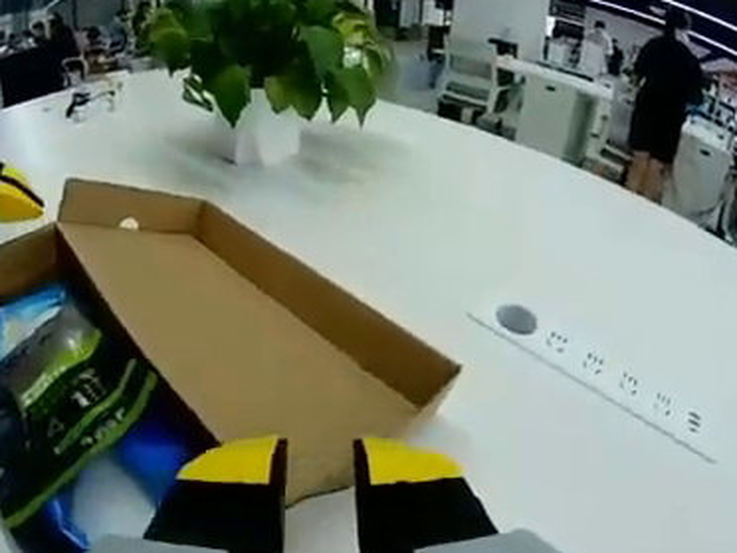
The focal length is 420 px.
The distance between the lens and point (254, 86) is 0.496 meters.
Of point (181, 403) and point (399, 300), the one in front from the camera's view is point (181, 403).
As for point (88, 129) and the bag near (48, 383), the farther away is point (88, 129).
